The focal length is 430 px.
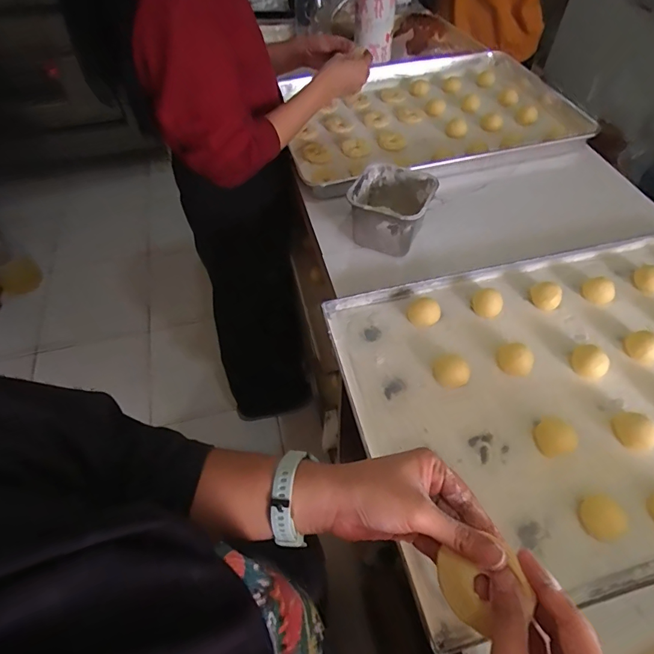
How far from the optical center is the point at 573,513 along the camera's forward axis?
0.450 metres

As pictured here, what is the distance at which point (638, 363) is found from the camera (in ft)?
1.799

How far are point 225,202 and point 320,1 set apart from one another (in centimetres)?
54.6

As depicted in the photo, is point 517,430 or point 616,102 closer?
point 517,430

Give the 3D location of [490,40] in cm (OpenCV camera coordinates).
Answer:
(46.2, -81.1, 122.5)

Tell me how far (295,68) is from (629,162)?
1.322 meters

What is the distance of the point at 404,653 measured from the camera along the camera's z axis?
0.866 m

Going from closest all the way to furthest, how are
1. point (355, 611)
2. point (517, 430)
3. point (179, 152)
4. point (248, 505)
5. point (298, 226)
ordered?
1. point (248, 505)
2. point (517, 430)
3. point (179, 152)
4. point (298, 226)
5. point (355, 611)

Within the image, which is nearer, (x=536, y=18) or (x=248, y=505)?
(x=248, y=505)

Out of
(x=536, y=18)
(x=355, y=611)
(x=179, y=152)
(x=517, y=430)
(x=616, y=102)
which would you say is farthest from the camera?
(x=616, y=102)

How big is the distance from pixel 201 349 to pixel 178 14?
1.189 metres

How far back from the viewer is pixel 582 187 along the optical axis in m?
0.763

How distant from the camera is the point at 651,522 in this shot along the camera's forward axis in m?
0.442

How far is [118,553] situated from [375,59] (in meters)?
1.068

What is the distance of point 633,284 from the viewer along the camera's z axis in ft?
2.085

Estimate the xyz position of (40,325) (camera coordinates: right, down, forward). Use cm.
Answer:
(-103.5, -0.5, 156.3)

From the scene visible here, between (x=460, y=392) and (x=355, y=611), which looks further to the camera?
(x=355, y=611)

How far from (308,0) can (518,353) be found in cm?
88.1

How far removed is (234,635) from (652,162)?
196.4 centimetres

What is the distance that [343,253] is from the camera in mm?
678

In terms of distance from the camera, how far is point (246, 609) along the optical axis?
218 mm

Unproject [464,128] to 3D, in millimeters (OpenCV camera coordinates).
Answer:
(276, -400, 870)

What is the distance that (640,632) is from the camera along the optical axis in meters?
0.384
